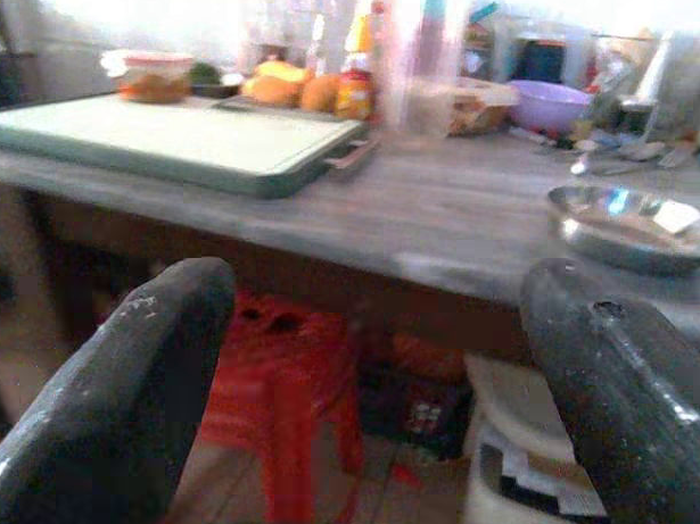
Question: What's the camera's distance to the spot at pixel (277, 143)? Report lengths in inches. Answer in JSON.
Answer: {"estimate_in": 19.3}

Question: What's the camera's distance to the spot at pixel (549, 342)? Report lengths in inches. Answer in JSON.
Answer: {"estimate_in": 3.4}

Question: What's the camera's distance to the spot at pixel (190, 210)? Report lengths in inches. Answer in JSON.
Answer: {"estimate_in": 14.8}

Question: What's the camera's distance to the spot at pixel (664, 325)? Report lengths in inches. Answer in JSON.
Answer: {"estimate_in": 2.7}

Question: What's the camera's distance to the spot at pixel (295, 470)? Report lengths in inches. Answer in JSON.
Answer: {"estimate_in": 24.0}

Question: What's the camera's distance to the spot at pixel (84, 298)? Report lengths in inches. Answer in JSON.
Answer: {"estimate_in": 22.8}

